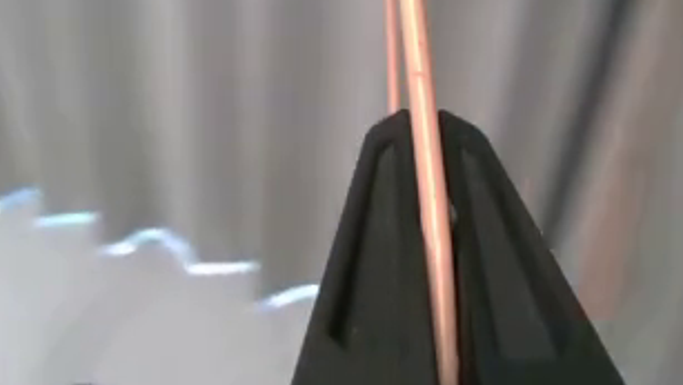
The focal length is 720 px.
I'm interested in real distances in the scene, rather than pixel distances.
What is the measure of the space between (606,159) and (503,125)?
166mm

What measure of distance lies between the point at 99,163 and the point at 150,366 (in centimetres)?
44.1

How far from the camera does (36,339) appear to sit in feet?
4.850

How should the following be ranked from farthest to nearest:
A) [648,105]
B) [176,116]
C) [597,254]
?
[176,116], [597,254], [648,105]

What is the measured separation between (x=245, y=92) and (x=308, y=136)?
0.142 meters

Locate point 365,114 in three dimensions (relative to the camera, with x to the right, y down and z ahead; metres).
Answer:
(0.044, -0.138, 1.264)

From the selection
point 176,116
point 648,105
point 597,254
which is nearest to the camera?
point 648,105

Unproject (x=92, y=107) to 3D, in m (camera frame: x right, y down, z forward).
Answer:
(-0.506, -0.173, 1.475)

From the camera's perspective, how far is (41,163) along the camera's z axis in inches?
66.02

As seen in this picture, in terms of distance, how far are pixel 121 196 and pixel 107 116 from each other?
20.6 cm

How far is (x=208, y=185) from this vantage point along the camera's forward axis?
150.3cm

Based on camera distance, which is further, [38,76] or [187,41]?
[38,76]

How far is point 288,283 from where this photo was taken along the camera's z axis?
1.577 m

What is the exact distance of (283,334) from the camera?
151.1 centimetres

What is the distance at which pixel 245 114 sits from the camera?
1362 millimetres

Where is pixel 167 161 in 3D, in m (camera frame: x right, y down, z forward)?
(-0.362, -0.067, 1.521)

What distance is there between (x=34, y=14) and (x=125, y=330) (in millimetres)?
658

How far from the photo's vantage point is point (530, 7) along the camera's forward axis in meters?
1.039

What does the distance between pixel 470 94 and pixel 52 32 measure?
83.6 centimetres

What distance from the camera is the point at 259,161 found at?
54.84 inches

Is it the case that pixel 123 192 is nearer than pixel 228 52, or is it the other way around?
pixel 228 52

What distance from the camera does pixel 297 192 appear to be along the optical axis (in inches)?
56.72

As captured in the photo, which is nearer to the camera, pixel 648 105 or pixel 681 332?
pixel 648 105
